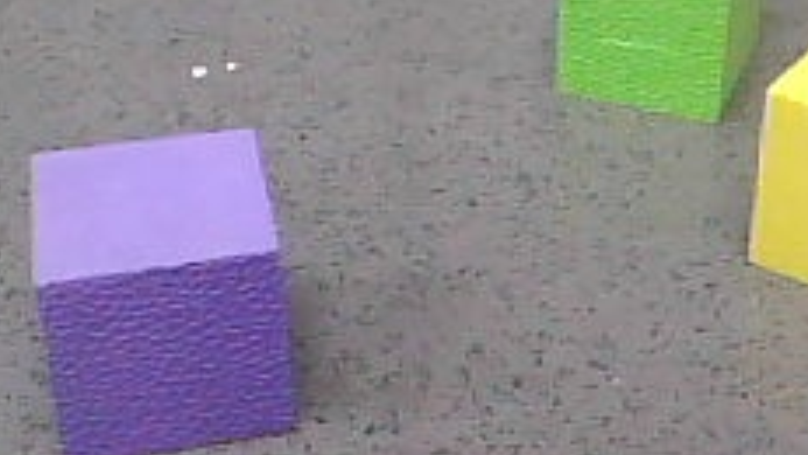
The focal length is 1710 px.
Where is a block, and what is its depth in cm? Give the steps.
Location: (159, 264)
Edge pixels: (136, 141), (187, 445)
Apparent size = sqrt((187 - 136)**2 + (445 - 141)**2) = 308 px
True size ~ 8.2 cm
Depth = focal length * true size / apparent size = 1710 * 8.2 / 308 = 45.5 cm
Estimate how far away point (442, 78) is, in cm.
61.4
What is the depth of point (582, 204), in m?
0.55
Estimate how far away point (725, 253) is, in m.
0.53
